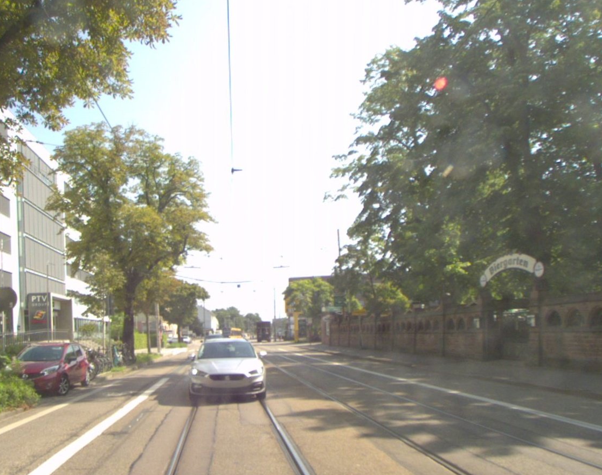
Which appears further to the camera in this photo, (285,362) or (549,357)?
(285,362)

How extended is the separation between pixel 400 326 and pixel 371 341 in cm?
549

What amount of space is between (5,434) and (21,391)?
289 centimetres

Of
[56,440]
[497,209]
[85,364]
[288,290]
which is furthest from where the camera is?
[288,290]

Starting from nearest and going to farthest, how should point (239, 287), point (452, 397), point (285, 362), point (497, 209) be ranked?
point (452, 397) < point (497, 209) < point (285, 362) < point (239, 287)

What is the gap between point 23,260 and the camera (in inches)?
1565

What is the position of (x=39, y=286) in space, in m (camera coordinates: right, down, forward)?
(-24.16, 4.15, 41.83)

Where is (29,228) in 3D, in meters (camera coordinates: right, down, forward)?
(-24.15, -1.09, 41.17)

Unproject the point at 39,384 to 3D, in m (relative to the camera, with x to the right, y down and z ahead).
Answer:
(-7.00, 3.81, 11.71)

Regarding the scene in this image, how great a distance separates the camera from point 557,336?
54.2ft

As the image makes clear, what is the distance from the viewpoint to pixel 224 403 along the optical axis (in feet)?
35.8

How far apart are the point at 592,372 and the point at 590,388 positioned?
2732mm

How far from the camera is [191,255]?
24662mm

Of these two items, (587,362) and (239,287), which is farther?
(239,287)

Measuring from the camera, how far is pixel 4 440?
708 cm

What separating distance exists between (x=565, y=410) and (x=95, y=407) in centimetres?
997

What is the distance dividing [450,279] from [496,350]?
1703cm

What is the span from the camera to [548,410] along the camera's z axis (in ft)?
32.6

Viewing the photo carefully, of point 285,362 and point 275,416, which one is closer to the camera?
point 275,416

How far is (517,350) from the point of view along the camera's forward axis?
64.1 feet

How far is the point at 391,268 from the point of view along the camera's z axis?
37.3 meters

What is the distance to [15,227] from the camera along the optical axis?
3947 cm

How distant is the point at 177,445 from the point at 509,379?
11575 mm
